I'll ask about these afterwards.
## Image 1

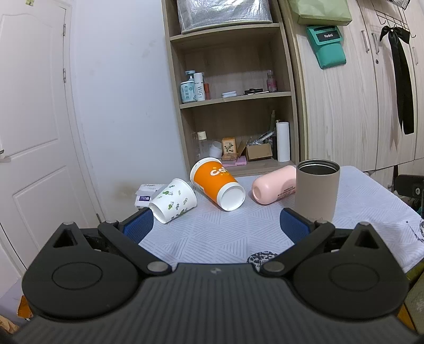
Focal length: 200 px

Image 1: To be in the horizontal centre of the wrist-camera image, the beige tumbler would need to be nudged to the left.
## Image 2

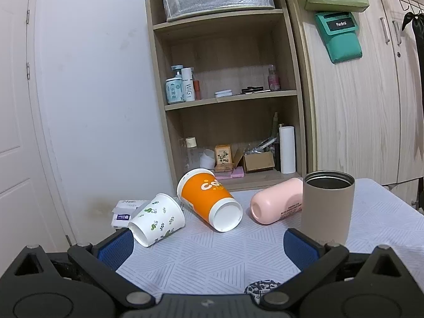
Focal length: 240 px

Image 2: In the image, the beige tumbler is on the right.
